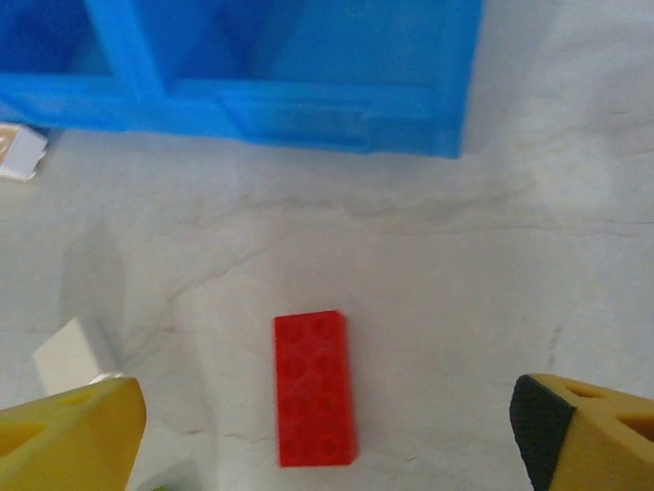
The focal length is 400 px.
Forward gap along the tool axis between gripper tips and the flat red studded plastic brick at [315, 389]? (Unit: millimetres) 61 mm
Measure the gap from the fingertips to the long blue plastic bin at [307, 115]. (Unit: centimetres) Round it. 13 cm
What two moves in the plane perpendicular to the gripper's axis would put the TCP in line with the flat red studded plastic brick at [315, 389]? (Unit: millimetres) 5 mm left; 60 mm down
